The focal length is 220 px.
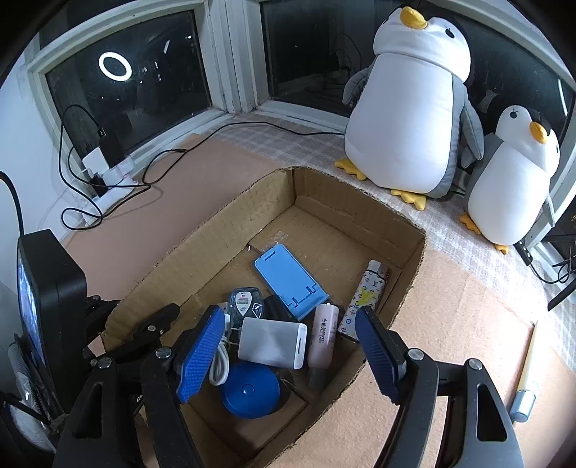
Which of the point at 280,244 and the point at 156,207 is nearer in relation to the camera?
the point at 280,244

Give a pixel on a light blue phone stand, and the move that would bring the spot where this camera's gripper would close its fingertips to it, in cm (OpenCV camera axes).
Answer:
[288,279], offset (-0.2, -0.8, 8.3)

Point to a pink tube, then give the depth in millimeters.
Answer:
(323, 334), 169 millimeters

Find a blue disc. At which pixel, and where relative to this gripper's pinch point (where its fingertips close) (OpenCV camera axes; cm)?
(251,394), offset (-3.0, 7.6, 1.6)

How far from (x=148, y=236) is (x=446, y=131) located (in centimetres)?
42.2

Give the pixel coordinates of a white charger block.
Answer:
[272, 342]

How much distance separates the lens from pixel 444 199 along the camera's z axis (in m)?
0.288

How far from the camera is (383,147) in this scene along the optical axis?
0.801 feet

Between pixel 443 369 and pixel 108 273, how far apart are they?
0.366 m

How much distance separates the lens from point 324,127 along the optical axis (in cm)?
41.1

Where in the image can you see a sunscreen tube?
(525, 381)

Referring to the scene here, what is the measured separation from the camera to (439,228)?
255mm

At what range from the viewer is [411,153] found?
0.740ft

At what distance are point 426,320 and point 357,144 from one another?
9.60 inches

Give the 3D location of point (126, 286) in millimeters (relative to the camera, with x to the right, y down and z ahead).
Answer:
(-210, 47, 228)

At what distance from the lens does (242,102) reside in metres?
0.472

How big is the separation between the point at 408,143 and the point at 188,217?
0.999 feet

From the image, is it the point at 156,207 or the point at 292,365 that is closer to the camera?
the point at 292,365

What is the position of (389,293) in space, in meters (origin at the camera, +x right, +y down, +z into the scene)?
(0.099, 0.043, 0.200)

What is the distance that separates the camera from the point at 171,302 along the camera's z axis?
0.194m

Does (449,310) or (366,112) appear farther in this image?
(366,112)

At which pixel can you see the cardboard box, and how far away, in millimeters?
[406,282], 156 millimeters

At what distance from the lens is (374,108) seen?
0.229m
